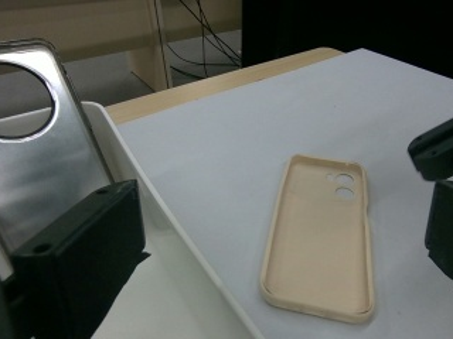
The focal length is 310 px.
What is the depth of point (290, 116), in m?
0.419
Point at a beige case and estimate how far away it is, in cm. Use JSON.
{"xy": [317, 267], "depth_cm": 24.0}
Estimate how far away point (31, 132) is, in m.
0.217
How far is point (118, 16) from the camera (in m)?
1.419
